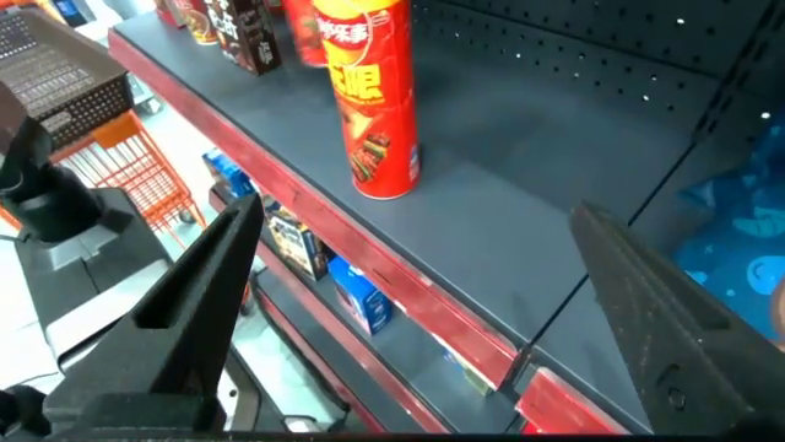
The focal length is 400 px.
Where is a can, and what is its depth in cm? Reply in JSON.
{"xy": [363, 25], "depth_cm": 25.2}
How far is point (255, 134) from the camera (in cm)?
46.8
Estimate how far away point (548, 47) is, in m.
0.46
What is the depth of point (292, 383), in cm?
123.2
